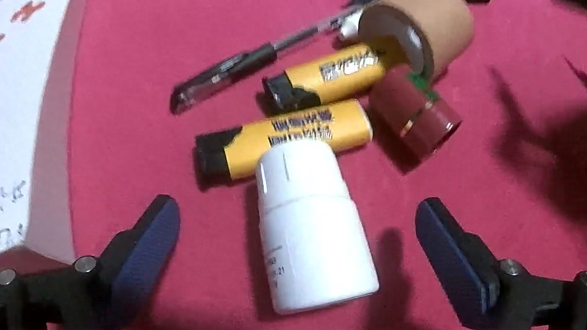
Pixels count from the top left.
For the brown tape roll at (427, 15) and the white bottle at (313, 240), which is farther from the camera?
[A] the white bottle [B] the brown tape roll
[B] the brown tape roll
